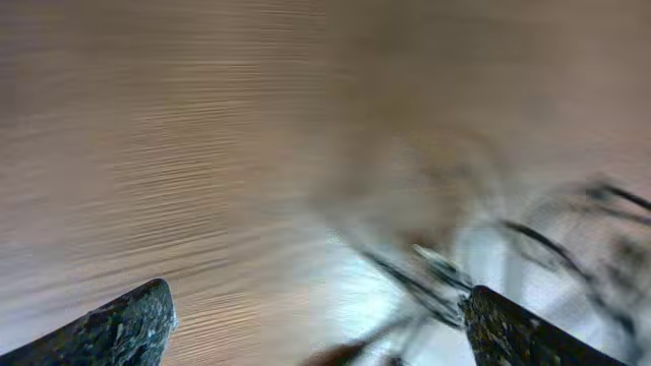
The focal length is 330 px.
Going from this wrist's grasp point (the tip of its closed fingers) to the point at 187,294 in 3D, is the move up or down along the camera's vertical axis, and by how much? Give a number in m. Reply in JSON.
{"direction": "down", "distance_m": 0.022}

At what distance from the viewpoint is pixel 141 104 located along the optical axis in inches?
5.63

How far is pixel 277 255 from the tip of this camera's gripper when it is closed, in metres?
0.09

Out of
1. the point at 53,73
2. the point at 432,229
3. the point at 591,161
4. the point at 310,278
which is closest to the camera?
the point at 53,73

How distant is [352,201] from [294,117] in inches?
2.31

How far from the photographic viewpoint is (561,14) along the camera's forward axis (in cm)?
22.5

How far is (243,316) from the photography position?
18.0 centimetres

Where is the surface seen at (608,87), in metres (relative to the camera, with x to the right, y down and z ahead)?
(0.223, -0.076, 0.258)

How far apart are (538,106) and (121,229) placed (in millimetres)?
269

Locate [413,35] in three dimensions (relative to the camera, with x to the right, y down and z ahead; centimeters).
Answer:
(4.9, -8.4, 18.5)

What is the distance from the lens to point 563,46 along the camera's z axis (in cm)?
23.1

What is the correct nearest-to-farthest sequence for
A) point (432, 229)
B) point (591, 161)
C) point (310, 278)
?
point (310, 278), point (432, 229), point (591, 161)

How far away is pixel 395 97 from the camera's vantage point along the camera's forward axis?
18.9 cm

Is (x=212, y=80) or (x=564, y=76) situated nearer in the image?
(x=212, y=80)

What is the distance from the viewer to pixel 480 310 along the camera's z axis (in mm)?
89

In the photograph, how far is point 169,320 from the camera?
9.3 cm

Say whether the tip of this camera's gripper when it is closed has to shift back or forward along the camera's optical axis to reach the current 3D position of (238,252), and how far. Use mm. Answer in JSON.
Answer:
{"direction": "forward", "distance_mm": 77}

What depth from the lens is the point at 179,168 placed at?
154mm

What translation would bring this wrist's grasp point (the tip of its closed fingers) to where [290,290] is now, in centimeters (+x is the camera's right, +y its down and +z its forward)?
(-1.9, 2.7, 9.2)

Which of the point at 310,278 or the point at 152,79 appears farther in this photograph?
the point at 310,278

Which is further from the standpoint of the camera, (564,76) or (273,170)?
(564,76)

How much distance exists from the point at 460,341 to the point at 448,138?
157 mm

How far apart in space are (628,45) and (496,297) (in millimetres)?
294

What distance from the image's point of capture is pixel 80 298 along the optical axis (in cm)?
14.8

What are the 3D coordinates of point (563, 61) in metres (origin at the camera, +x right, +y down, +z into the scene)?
(0.169, -0.087, 0.234)

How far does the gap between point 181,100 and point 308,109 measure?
2.39 inches

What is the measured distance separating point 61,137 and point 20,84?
0.075 feet
